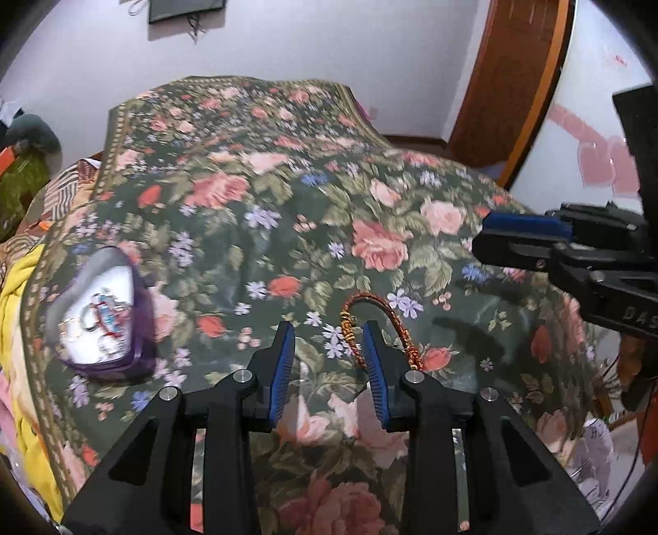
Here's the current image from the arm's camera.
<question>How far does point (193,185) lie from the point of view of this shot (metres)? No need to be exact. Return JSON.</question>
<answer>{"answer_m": 0.21}</answer>
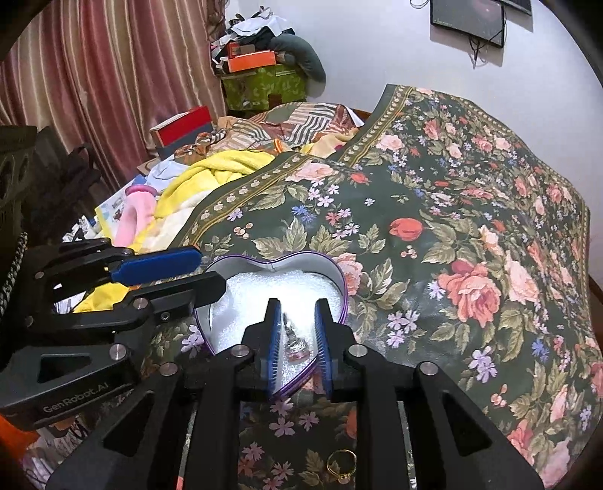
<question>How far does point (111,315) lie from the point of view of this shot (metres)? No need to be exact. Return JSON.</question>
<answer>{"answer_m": 0.07}</answer>
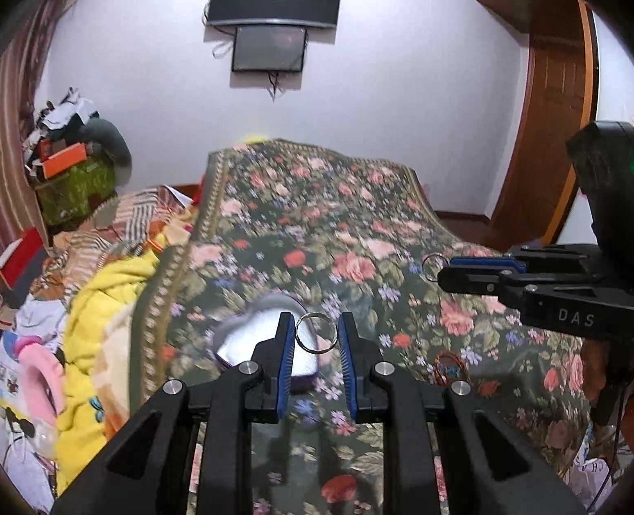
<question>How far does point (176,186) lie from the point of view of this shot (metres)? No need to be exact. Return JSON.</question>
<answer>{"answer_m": 0.87}</answer>
